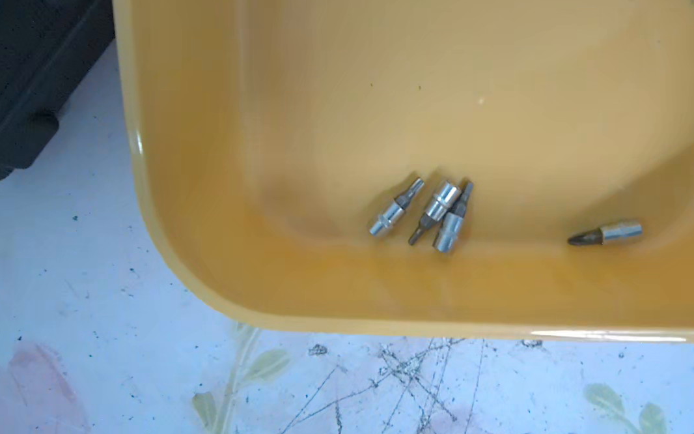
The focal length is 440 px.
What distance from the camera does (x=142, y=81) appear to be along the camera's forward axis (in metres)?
0.16

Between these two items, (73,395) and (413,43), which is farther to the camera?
(73,395)

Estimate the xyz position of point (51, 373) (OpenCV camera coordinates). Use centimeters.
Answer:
(-15.6, 8.0, 26.5)

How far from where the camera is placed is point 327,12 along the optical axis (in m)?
0.20

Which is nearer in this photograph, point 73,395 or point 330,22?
point 330,22

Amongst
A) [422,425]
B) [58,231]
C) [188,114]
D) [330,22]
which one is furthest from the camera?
[58,231]

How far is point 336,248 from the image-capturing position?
0.22 m

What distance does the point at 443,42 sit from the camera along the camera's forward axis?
196 millimetres

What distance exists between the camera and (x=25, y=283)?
25.9 cm

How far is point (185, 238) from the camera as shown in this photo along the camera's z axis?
0.561ft

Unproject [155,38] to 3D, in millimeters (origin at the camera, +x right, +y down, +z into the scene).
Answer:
(-62, -56, 166)

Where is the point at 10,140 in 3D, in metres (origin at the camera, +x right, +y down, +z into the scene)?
(-0.139, -0.029, 0.216)

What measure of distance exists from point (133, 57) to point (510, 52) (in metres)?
0.14

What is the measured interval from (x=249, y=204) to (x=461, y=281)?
0.341 feet

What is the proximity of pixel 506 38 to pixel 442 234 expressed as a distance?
0.09 m

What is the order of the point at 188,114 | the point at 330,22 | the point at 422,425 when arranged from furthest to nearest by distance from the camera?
the point at 422,425, the point at 330,22, the point at 188,114

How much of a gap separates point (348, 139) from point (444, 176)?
48 millimetres

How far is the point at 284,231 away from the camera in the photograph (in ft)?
0.72

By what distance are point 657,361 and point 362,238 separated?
16.3 cm

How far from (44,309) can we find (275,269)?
145 mm

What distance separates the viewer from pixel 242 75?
21.2 cm

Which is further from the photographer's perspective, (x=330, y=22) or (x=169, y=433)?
(x=169, y=433)

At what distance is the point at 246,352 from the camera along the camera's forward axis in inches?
9.50
